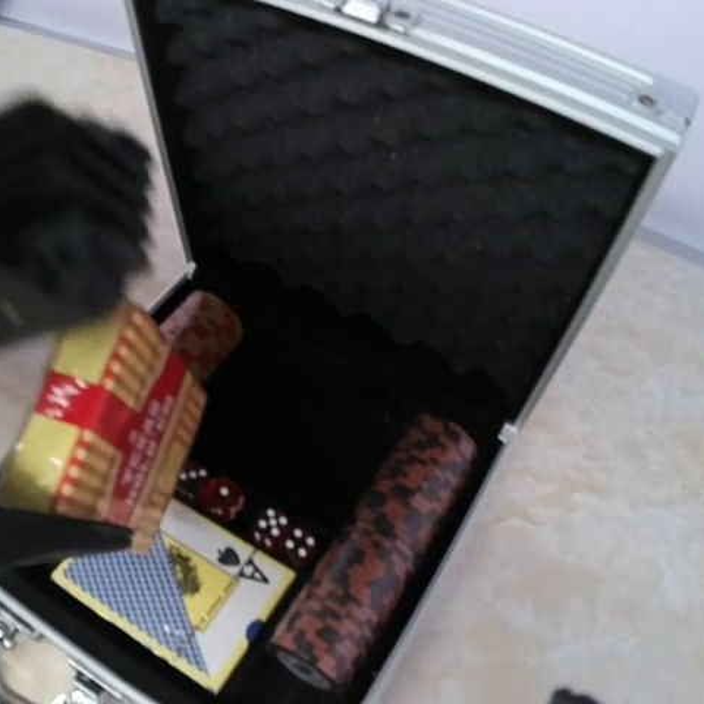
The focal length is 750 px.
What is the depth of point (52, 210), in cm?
10.4
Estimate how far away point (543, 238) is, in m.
0.271
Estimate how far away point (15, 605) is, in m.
0.304
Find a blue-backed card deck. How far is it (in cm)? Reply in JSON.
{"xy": [194, 600], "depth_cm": 31.7}
